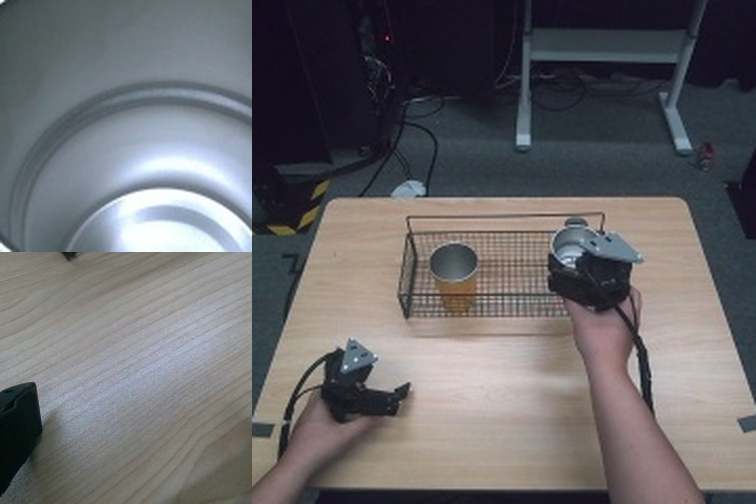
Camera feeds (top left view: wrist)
(1) Quick one: depth of the silver cup near 196,164?
Solution: 11.5 cm
(2) Camera distance of the surface at 175,111?
Solution: 10.9 cm
(3) What's the straight distance from the silver cup near 196,164 over to the surface at 136,154?
Solution: 1.5 cm
